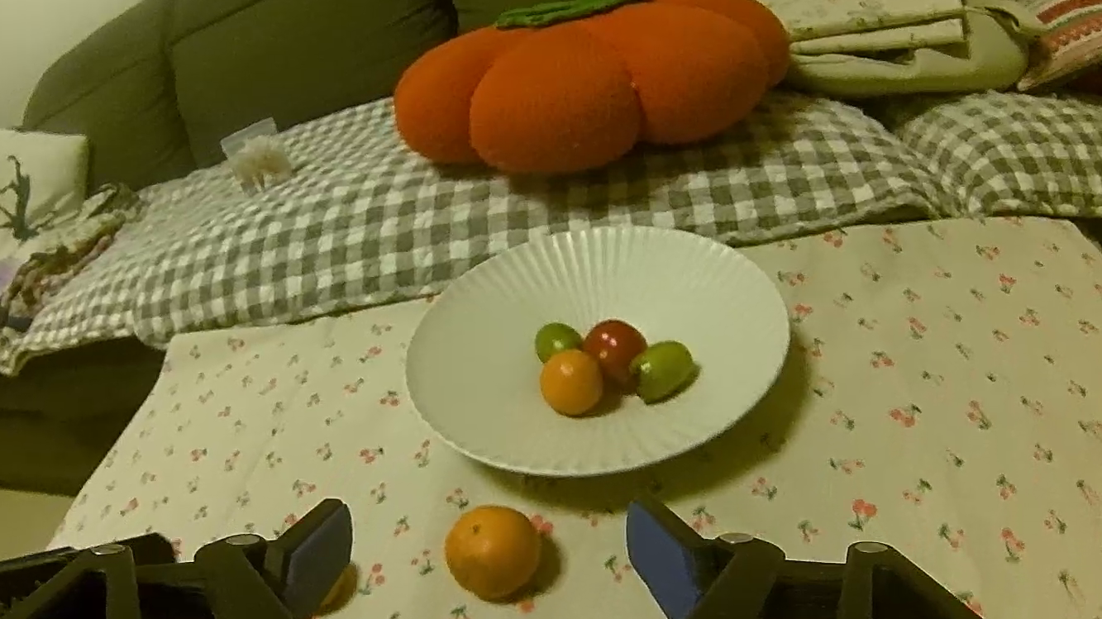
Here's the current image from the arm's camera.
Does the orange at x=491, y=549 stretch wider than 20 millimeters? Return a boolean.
true

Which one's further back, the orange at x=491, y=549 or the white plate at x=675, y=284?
That would be the white plate.

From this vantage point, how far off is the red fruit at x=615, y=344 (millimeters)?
Approximately 317 millimeters.

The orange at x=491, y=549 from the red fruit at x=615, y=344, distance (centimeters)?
approx 12.9 centimeters

